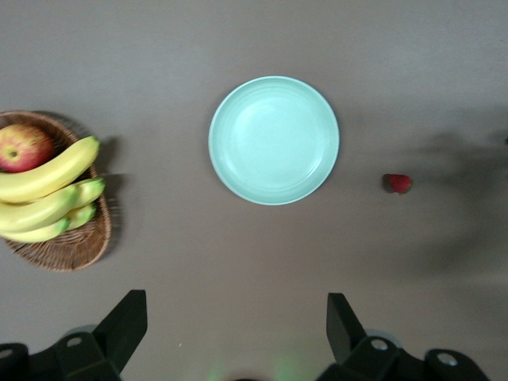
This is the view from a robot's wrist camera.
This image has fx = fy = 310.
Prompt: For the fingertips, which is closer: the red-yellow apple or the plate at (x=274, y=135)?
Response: The plate

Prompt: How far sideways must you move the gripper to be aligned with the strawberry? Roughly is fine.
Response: Right 23 cm

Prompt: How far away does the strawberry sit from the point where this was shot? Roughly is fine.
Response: ~49 cm

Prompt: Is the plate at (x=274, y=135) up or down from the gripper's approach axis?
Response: Up

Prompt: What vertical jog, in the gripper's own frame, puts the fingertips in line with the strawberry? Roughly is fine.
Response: Up 5 cm

